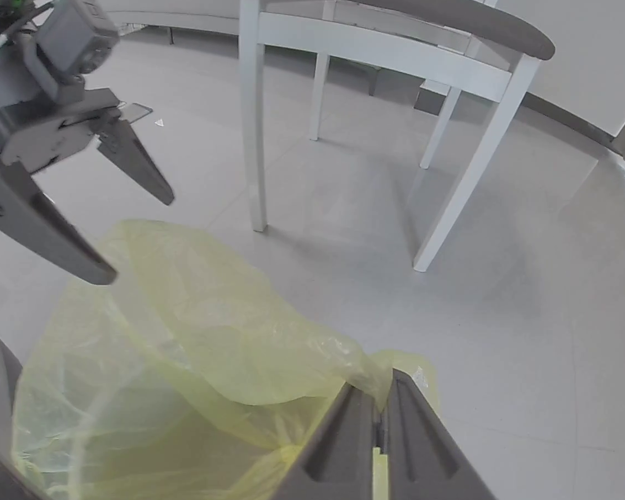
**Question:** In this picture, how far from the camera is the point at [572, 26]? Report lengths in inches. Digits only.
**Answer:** 33.2

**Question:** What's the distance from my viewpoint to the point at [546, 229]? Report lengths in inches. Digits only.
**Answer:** 25.0

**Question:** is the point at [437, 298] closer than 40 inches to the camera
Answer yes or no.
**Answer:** Yes.

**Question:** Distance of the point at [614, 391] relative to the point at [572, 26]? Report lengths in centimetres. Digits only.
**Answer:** 176.7

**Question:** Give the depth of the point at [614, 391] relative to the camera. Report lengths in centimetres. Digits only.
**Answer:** 35.1

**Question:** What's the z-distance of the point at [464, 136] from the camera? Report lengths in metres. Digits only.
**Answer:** 0.921

